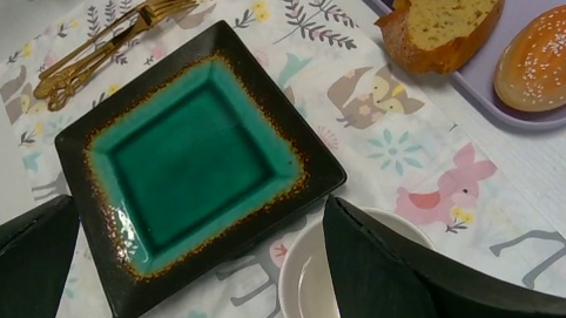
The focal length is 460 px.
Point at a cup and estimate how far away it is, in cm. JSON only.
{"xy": [309, 308], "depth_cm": 24.0}
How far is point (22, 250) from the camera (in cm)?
10.1
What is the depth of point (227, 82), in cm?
41.9
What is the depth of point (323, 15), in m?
0.424
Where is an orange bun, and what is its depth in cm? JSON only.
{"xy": [546, 66], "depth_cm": 29.2}
